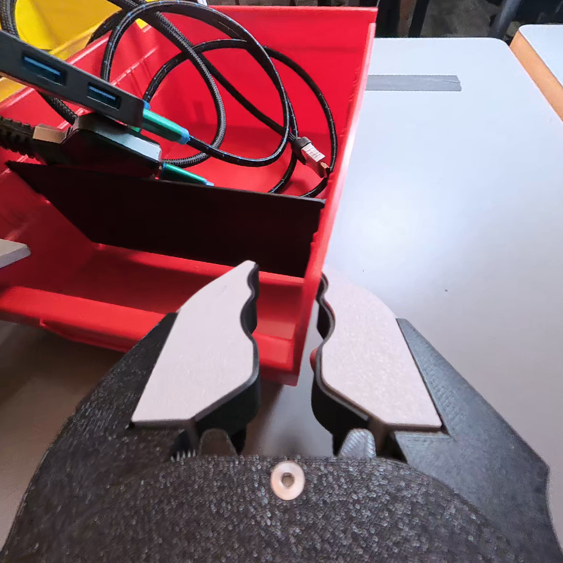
Depth reading at the point at <486, 130>? Answer in a sentence. -> The range from the camera to the point at <486, 130> is 305 mm.
Which is the far one, the point at <462, 256> or the point at <277, 347>? Answer in a sentence. -> Of the point at <462, 256> and the point at <277, 347>, the more distant from the viewpoint is the point at <462, 256>.
Depth of the point at <23, 450> from the viewer? Answer in a sentence. -> The point at <23, 450> is at a depth of 164 mm.
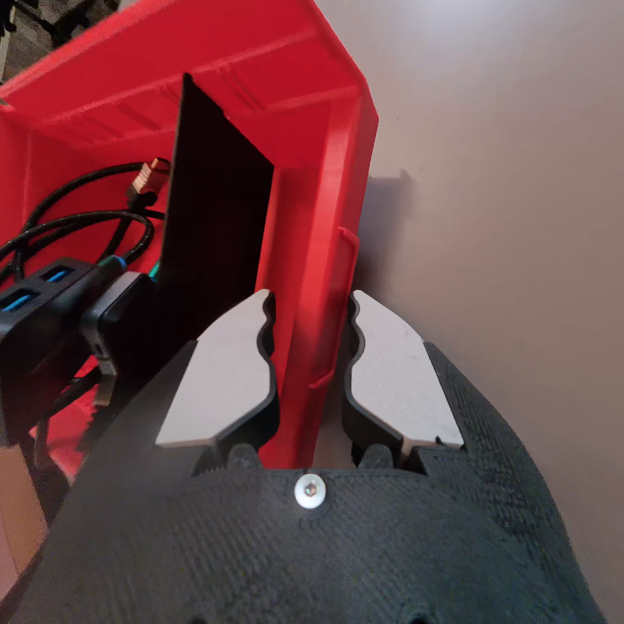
Depth reading at the point at <172, 26>? Answer in a sentence. -> The range from the camera to the point at <172, 26> is 105 mm.
Which is the far one, the point at <371, 373> or the point at <428, 153>? Answer in a sentence. -> Of the point at <371, 373> and the point at <428, 153>, the more distant from the viewpoint is the point at <428, 153>.
Depth of the point at <183, 140> from the viewer? Answer in a sentence. -> The point at <183, 140> is at a depth of 127 mm.
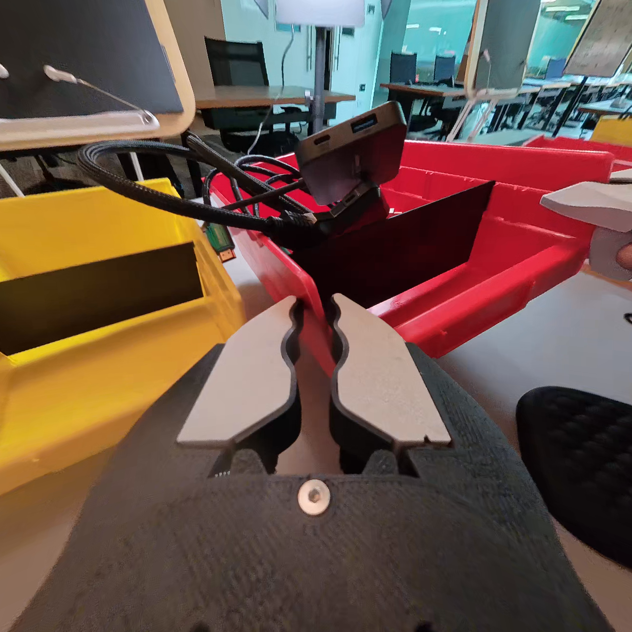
Depth reading at the point at <412, 77>? Answer in a sentence. -> The range from the camera to the point at <412, 77> is 2889 mm.
Which is the far one, the point at <522, 471> or the point at <32, 514>? Answer in a sentence. -> Of the point at <522, 471> and the point at <32, 514>, the more distant from the viewpoint is the point at <32, 514>.
Depth of the point at <195, 415> from the viewer? Answer in a sentence. -> The point at <195, 415> is at a depth of 69 mm.
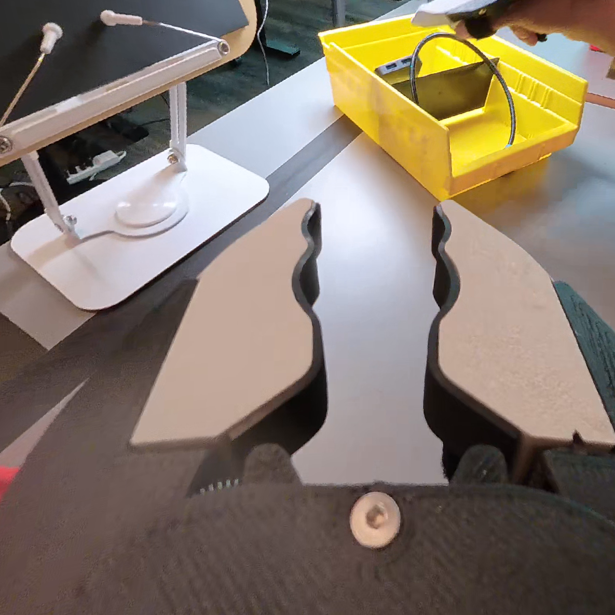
Depth reading at the point at <242, 584>? Answer in a sentence. -> The range from the camera to the point at <242, 584> is 52 mm.
Which is the far one, the point at <154, 385> or the point at <143, 28>? Answer in a sentence. -> Of the point at <154, 385> and the point at <143, 28>, the more distant from the viewpoint is the point at <143, 28>.
Depth of the point at <402, 111> from the viewer? Answer in a sentence. -> The point at <402, 111> is at a depth of 422 mm.
